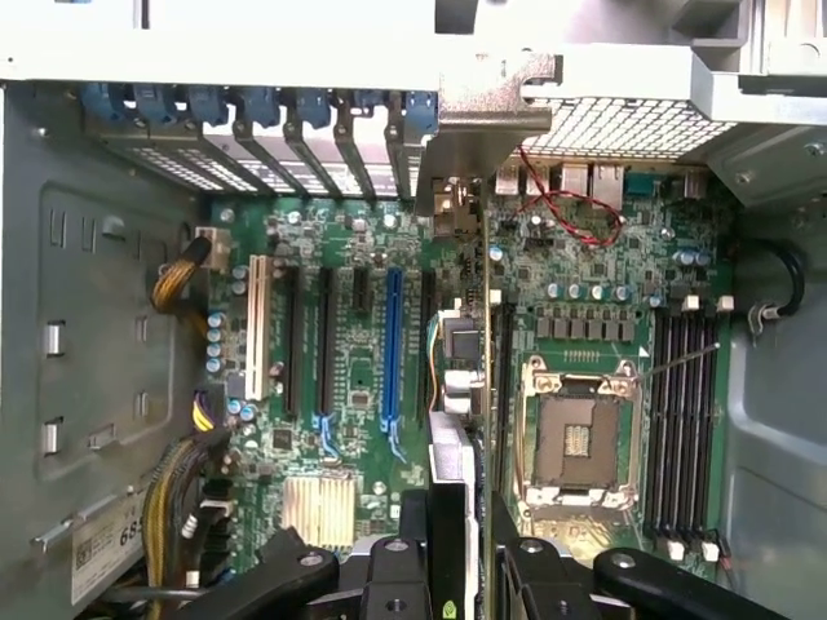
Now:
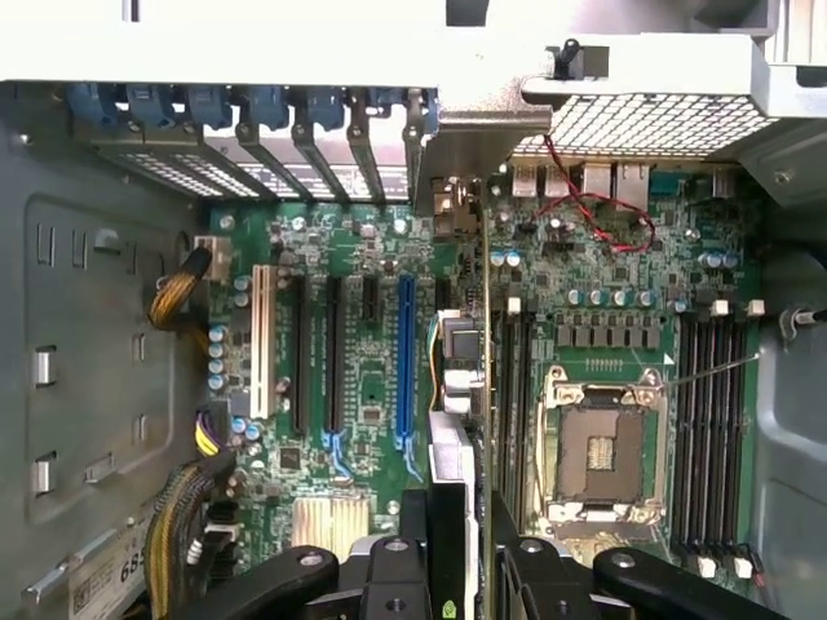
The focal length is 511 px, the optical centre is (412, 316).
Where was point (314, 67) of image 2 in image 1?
[300, 71]
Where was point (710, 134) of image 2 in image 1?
[675, 138]
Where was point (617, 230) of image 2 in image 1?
[595, 228]
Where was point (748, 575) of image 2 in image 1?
[715, 558]
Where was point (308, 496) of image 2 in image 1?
[298, 476]
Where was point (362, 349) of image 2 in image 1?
[352, 337]
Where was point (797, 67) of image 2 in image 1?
[739, 76]
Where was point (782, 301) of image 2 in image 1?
[751, 298]
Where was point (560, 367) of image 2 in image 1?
[539, 357]
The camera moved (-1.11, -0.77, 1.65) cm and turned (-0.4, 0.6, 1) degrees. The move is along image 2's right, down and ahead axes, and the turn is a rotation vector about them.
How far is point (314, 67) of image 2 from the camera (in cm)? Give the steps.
In image 1: (300, 71)
Lens distortion: small
Corrected for the turn = (300, 71) rotated by (0.4, -0.6, -1) degrees = (290, 68)
Shift in x = 290 - 314 = -24 px
Pixels from centre = 290 - 412 = -122 px
Depth = (focal length × move right - pixels from centre × move ahead) / shift = (511 × (-1.11) - (-122) × 1.65) / (-24) = (-567.21 - (-201.3)) / (-24) = -365.91 / (-24) = 15.2 cm
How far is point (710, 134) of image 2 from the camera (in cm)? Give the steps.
In image 1: (675, 138)
Lens distortion: small
Corrected for the turn = (675, 138) rotated by (0.4, -0.6, -1) degrees = (666, 130)
Shift in x = 666 - 710 = -44 px
Pixels from centre = 666 - 412 = 254 px
Depth = (focal length × move right - pixels from centre × move ahead) / shift = (511 × (-1.11) - 254 × 1.65) / (-44) = (-567.21 - 419.1) / (-44) = -986.31 / (-44) = 22.4 cm
